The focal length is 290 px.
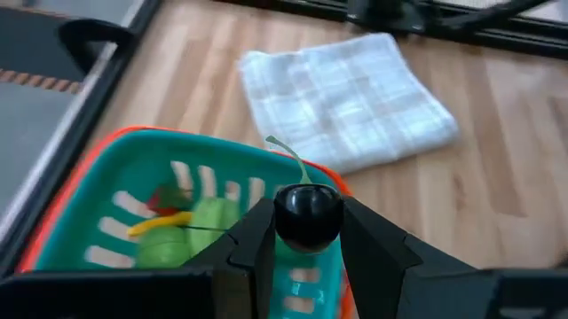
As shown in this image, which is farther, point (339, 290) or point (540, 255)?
point (540, 255)

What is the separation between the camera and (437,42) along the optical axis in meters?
0.488

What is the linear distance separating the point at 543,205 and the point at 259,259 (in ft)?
1.466

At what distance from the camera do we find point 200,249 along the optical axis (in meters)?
0.266

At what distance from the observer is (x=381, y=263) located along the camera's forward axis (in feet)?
0.228

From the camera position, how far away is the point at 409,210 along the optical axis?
1.125 ft

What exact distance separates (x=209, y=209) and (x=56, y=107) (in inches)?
60.00

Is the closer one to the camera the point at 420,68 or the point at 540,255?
the point at 540,255

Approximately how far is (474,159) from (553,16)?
37.5 centimetres

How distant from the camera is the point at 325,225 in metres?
0.098

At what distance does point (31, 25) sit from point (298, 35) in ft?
6.244

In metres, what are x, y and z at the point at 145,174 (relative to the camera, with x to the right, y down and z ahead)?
(-0.137, 0.011, 0.279)

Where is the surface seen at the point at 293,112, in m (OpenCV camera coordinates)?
(0.009, -0.064, 0.367)

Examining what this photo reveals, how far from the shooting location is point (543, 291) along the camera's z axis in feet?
0.117

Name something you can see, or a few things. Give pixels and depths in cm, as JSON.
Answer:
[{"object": "green stem", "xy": [304, 174], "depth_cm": 24.6}, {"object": "white checked folded cloth", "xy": [345, 97], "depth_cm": 38.5}, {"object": "teal tupperware basket", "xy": [106, 191], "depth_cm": 25.5}]

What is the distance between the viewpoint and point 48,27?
1.589 metres

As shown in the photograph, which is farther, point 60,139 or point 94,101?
point 94,101

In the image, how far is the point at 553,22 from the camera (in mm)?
505
